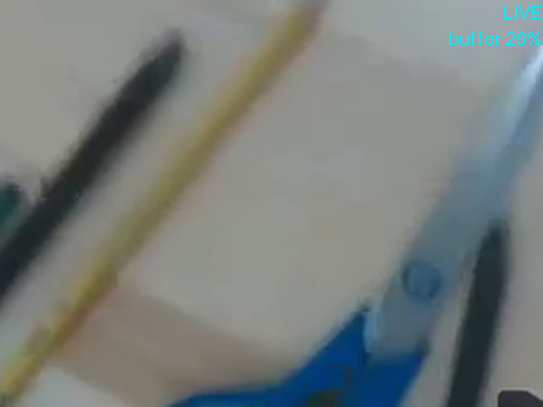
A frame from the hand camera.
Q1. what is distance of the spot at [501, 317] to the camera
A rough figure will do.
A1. 212 millimeters

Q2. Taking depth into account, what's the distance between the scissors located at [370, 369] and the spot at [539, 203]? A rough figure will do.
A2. 67 millimeters

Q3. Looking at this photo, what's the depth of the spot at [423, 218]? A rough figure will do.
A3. 221 millimeters

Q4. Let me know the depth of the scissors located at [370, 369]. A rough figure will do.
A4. 219 millimeters

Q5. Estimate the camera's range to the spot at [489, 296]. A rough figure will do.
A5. 211 millimeters

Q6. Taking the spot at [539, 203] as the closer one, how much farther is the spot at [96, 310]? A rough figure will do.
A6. 47 millimeters

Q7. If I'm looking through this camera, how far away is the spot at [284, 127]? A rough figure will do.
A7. 237 millimeters

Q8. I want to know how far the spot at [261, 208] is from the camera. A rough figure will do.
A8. 239 millimeters

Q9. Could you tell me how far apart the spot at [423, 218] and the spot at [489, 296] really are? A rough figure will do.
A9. 30 millimeters

